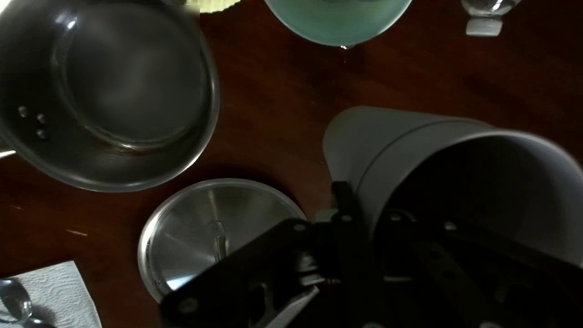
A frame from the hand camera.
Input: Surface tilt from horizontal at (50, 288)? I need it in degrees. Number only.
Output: 0
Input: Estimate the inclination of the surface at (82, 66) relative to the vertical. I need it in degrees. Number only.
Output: 87
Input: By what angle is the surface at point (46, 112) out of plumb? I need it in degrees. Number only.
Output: 6
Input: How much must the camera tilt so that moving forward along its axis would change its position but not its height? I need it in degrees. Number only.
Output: 68
